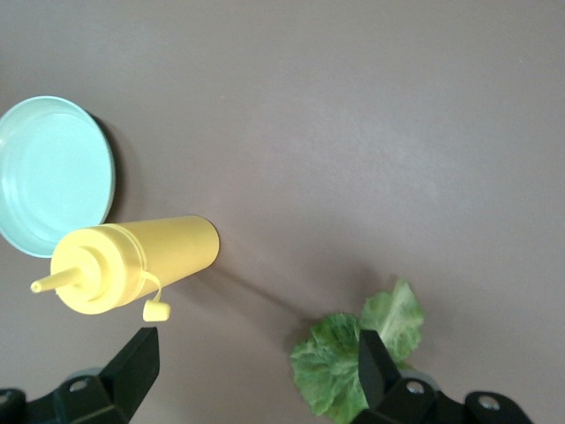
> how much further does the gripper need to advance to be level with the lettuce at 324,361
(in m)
Still 0.174 m.
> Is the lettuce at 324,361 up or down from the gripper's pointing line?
Go down.
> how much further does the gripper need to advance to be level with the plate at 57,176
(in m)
Still 0.286 m.
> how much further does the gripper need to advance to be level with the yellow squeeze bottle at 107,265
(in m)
Still 0.073 m.
